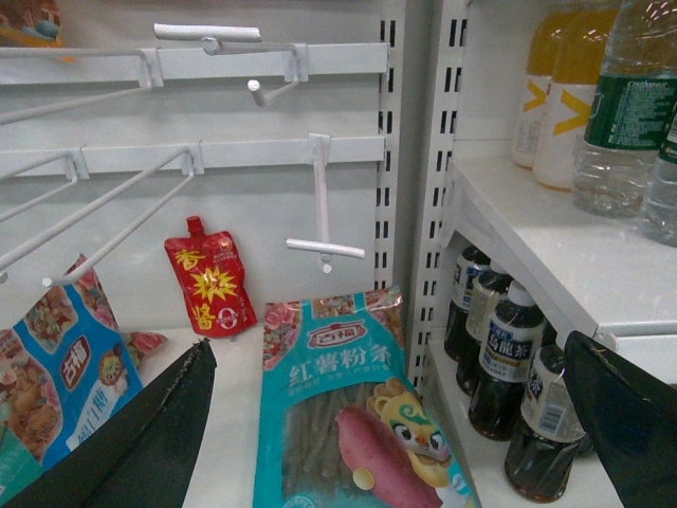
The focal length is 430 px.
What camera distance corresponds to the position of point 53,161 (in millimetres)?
472

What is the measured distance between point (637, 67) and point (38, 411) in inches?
19.61

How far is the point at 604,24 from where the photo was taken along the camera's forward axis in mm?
366

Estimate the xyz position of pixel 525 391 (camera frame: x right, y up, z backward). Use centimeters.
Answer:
(17.8, -12.6, -42.4)

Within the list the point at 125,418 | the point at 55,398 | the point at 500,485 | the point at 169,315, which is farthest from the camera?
the point at 169,315

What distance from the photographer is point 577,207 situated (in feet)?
1.299

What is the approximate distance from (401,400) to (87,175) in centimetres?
43.0

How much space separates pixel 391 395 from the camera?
44.9 centimetres

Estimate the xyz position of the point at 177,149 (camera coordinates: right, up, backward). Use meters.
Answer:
(-0.190, 0.129, -0.474)

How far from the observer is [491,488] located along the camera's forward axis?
0.461m

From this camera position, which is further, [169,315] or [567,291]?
[169,315]

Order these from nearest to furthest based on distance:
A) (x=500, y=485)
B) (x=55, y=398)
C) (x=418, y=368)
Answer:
(x=55, y=398) < (x=500, y=485) < (x=418, y=368)

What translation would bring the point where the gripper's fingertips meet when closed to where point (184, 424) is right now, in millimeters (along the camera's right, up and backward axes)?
(-40, -9, 18)

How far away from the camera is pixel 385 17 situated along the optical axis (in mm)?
462

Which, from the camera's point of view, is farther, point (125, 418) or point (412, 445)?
point (412, 445)

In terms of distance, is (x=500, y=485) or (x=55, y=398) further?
(x=500, y=485)

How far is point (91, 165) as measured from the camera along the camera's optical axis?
47.7 cm

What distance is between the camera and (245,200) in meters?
0.540

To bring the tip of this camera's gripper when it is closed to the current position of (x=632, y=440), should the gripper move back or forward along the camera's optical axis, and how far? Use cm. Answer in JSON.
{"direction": "back", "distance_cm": 2.0}

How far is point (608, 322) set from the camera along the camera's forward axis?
0.247 meters

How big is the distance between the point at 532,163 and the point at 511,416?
0.957ft

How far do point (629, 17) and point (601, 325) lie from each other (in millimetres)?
241

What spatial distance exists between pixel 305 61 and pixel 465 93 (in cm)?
19.6

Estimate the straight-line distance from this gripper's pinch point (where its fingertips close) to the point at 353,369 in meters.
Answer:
0.392

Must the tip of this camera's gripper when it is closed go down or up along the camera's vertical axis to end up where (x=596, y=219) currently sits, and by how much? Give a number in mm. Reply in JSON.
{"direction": "up", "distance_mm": 63}

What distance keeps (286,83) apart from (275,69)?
0.094 feet

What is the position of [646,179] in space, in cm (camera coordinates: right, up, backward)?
(24.6, 7.1, -34.8)
